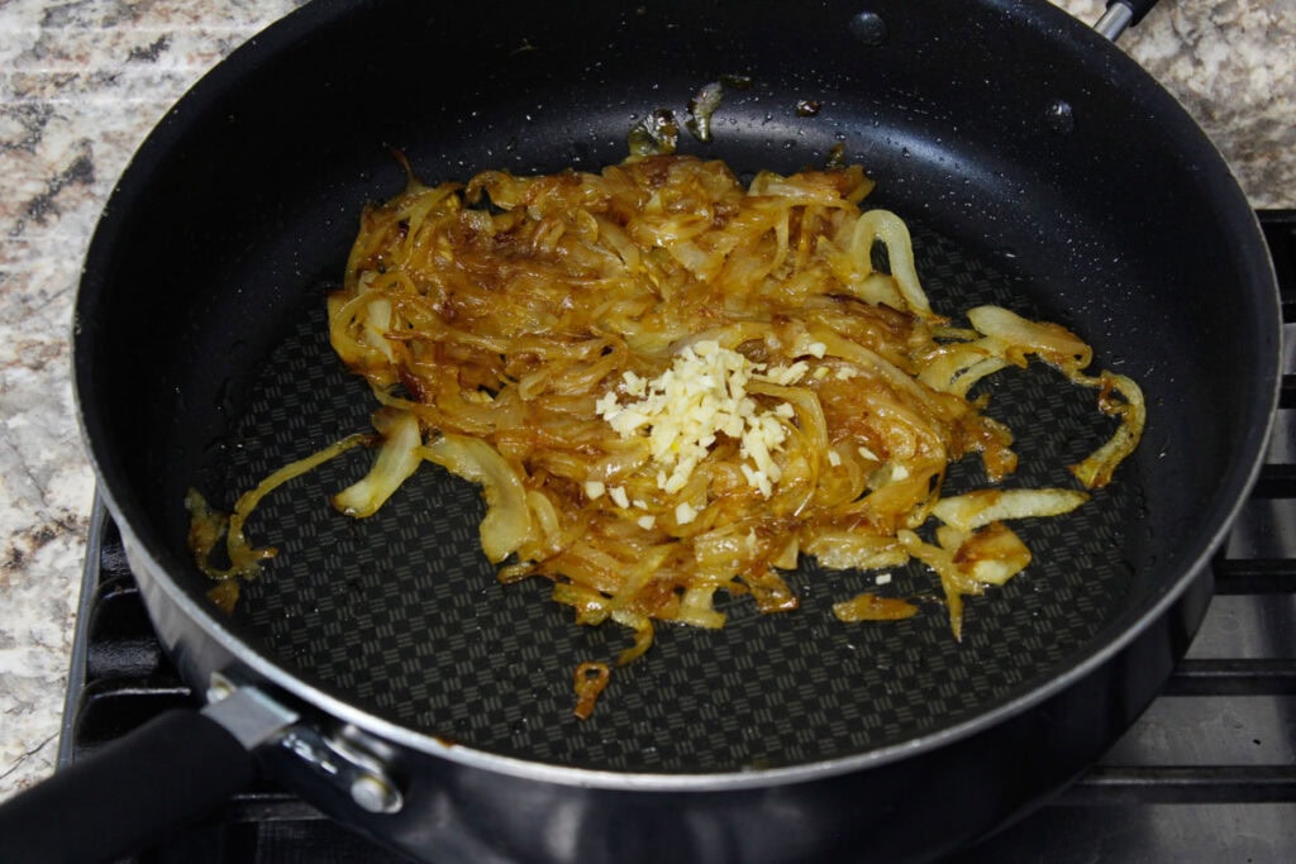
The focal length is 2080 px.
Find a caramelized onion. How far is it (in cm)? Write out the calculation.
Pixel: (690, 386)
Edge pixels: (333, 334), (1124, 457)
Span in pixels = sqrt((1124 - 333)^2 + (457 - 334)^2) = 801 px
Real span: about 20.5 cm
Depth = focal length * real span / span in pixels = 2080 * 20.5 / 801 = 53.2 cm
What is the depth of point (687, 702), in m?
0.486
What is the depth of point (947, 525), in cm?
51.8
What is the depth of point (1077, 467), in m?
0.529
